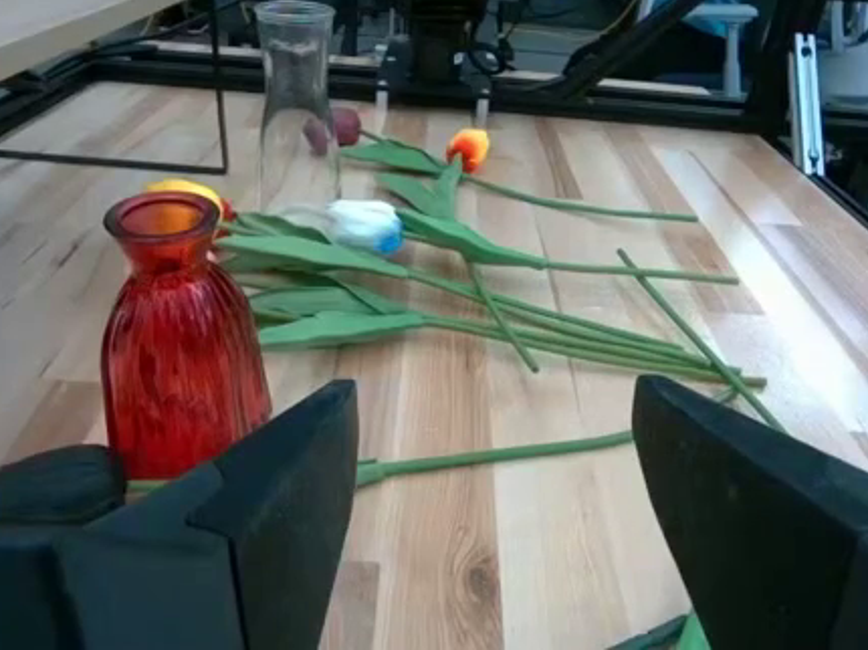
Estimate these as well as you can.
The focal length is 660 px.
(1) If a radar at the camera scanned the scene, which of the red vase @ (184,384) or the green stem @ (651,289) would give the longer echo delay?
Solution: the green stem
(2) In a mirror-image copy of this picture, where would the leaf @ (449,235) be relative to the green stem @ (651,289): left or right?
Solution: right
(3) If I want a cropped picture showing the red vase @ (184,384) without the leaf @ (449,235), should I cut from the right or left side?
Solution: right
(4) Sharing only one half of the picture, right or left, which half would mostly leave out the red vase @ (184,384)?
Solution: right
